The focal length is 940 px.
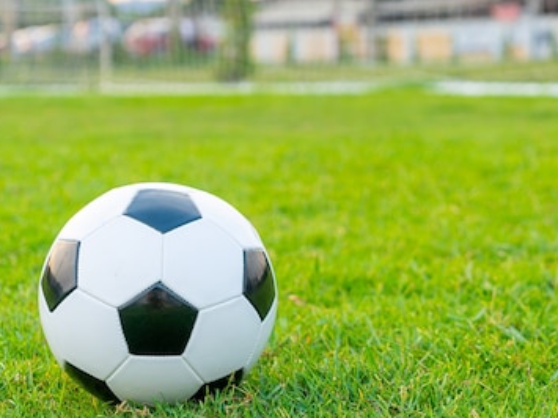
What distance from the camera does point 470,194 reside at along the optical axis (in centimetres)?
442

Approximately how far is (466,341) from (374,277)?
681mm

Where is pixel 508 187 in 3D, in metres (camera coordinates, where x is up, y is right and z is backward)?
(0.10, 1.13, -4.58)

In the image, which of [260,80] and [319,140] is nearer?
[319,140]

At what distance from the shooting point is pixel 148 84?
1609 cm

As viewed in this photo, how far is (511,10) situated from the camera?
14794 mm

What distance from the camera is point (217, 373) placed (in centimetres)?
199

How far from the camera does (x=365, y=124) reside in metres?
7.81

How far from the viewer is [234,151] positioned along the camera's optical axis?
5.95 m

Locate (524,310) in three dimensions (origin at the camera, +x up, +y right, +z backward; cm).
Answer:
(-28, 68, -260)

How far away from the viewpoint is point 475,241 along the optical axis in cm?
346

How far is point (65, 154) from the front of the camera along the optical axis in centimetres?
582

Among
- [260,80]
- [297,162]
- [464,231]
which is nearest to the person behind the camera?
[464,231]

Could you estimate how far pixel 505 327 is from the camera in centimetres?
245

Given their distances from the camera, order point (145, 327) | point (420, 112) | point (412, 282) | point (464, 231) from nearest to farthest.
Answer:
point (145, 327)
point (412, 282)
point (464, 231)
point (420, 112)

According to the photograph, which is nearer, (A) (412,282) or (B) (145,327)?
(B) (145,327)

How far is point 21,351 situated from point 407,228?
1795 mm

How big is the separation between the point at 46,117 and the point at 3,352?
7.00 meters

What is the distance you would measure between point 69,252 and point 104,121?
6.68 meters

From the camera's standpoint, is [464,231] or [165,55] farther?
[165,55]

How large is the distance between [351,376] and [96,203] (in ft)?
2.27

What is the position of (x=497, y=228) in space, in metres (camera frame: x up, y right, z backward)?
(-0.08, 0.86, -3.69)

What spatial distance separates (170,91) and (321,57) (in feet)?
12.0
